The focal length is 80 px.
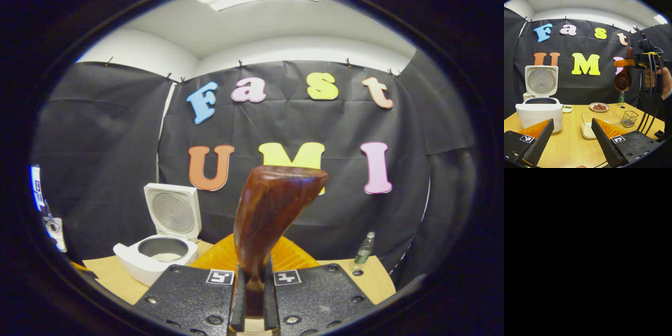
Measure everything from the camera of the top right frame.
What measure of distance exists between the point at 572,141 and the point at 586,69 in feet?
2.543

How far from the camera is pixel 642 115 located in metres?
0.554

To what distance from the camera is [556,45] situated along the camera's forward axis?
0.774m

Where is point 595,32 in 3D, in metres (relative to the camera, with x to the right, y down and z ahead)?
(0.123, -0.760, 0.865)

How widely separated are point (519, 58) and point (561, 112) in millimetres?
856

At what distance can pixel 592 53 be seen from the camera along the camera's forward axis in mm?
886

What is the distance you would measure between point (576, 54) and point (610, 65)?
1.398ft

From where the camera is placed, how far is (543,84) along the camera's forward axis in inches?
18.81

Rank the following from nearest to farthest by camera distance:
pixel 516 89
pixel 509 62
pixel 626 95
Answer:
pixel 509 62
pixel 516 89
pixel 626 95

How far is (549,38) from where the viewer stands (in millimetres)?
736

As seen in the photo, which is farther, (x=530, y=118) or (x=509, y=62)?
(x=509, y=62)

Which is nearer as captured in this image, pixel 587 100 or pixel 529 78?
pixel 529 78

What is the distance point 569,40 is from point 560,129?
0.975m

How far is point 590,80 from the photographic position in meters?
0.894

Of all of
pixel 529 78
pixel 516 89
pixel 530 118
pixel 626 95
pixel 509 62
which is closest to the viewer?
pixel 530 118

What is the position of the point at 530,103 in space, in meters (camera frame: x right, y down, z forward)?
(-0.339, 0.134, 0.386)

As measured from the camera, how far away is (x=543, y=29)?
69.2 centimetres

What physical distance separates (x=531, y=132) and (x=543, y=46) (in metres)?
0.964

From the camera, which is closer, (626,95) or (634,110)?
(634,110)

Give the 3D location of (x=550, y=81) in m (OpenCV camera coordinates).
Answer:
(-0.247, -0.020, 0.492)

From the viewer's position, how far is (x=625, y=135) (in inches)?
2.82

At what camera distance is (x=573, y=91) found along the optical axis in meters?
0.848

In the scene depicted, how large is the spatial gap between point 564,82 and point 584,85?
218 mm
